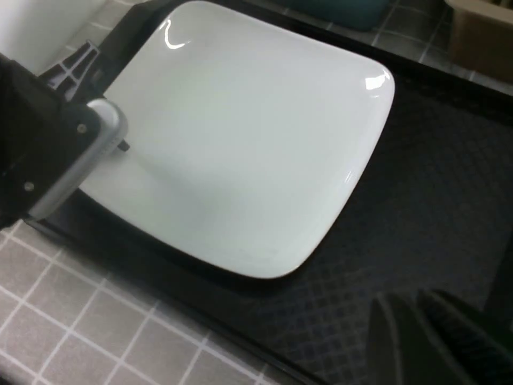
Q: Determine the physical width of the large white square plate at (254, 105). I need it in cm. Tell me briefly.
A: Best guess: 24.6 cm.
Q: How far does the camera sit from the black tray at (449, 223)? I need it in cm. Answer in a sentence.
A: It's about 39.0 cm away.
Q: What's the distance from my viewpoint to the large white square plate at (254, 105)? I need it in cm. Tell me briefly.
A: Estimated at 45.4 cm.
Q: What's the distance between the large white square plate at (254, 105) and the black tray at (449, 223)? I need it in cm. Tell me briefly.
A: 19.8 cm or so.
